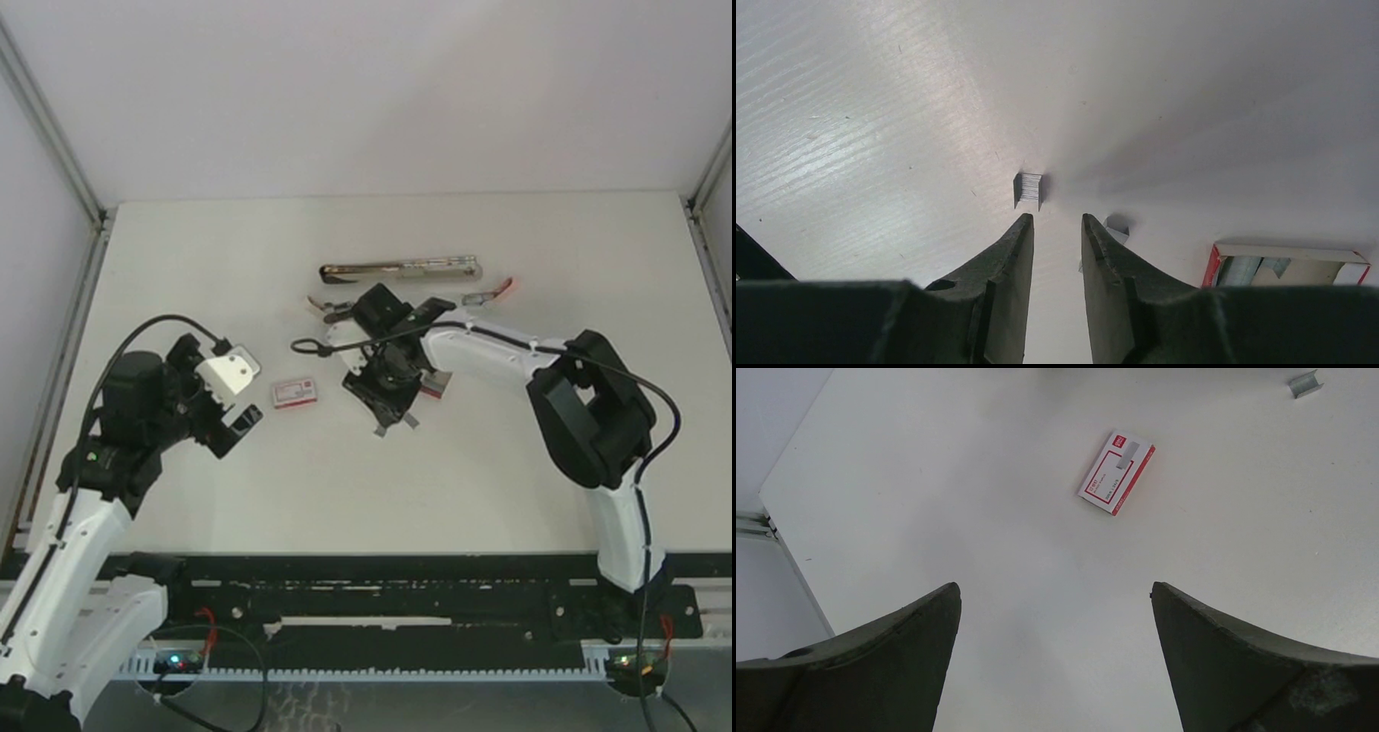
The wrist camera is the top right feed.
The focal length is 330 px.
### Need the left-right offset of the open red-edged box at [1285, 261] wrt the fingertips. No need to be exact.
right: 11 centimetres

